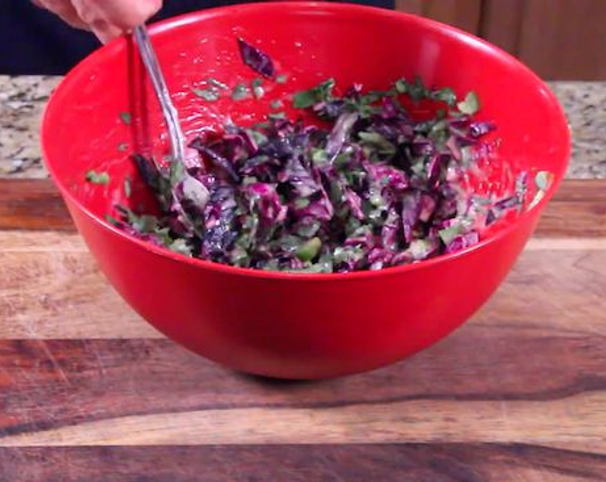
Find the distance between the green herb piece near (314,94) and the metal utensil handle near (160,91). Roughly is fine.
8 cm
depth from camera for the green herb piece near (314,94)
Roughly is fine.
77 cm
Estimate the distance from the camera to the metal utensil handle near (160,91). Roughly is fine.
73 cm
